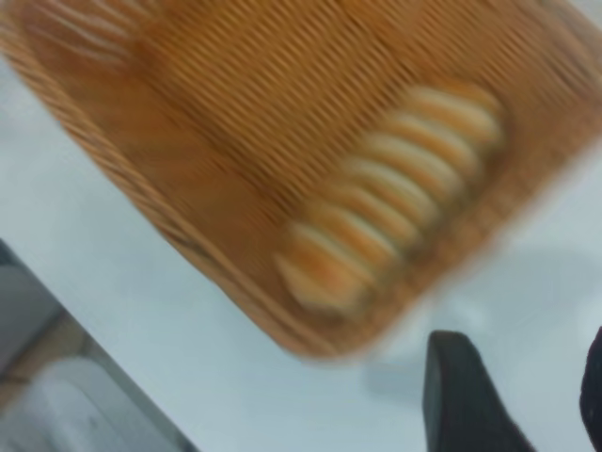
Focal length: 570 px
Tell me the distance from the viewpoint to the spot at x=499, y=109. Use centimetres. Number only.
29
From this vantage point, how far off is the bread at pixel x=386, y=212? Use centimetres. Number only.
26
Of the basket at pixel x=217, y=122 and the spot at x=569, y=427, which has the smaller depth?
spot at x=569, y=427
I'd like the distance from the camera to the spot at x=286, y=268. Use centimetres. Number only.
28
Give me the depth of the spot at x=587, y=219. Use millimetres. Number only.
330
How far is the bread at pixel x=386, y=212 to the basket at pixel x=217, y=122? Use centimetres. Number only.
16
